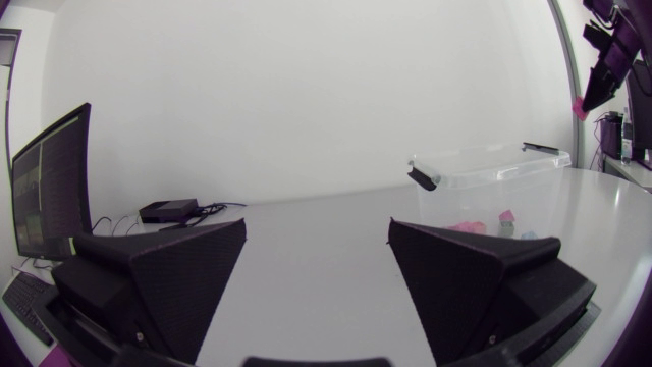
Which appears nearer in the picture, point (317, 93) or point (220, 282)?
point (220, 282)

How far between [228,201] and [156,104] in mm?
515

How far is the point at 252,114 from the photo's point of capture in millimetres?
767

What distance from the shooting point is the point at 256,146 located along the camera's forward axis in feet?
2.585

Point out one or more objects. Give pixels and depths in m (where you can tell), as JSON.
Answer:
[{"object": "far-off container", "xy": [479, 168]}, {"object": "black box", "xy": [168, 210], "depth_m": 0.692}]

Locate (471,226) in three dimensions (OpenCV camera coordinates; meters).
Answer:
(0.216, 0.085, 0.263)

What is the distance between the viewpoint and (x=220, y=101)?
0.760m

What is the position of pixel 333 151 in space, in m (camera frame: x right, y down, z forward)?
(0.058, -0.051, 0.781)

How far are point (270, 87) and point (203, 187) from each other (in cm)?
46.1

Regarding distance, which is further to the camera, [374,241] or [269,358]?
[374,241]

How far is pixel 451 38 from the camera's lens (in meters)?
0.674

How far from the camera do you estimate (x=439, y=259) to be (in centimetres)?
6.4

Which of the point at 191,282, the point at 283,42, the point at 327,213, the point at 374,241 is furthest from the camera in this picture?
the point at 283,42

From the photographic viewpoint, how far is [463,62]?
2.269ft

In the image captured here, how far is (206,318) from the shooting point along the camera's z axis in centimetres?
6.3

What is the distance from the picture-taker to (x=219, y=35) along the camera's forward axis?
27.96 inches

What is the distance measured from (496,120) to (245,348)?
1.062m

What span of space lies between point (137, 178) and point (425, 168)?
112.4cm
